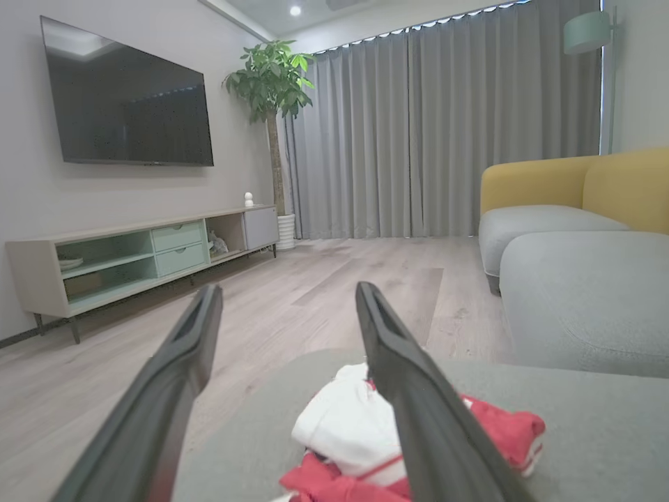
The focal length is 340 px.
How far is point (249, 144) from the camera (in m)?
3.345
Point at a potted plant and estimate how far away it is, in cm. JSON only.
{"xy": [269, 82], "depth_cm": 303.1}
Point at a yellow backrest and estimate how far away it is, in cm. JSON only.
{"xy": [637, 182], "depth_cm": 149.5}
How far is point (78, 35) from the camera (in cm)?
180.2
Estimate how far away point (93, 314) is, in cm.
205.4
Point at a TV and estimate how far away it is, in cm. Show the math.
Position in the image: (129, 96)
Edges: (125, 163), (127, 46)
Span in pixels = sqrt((127 - 125)**2 + (163 - 46)**2) = 117 px
True span ~ 73.3 cm
Distance = focal length * true span / span in pixels = 340 * 73.3 / 117 = 213.0 cm
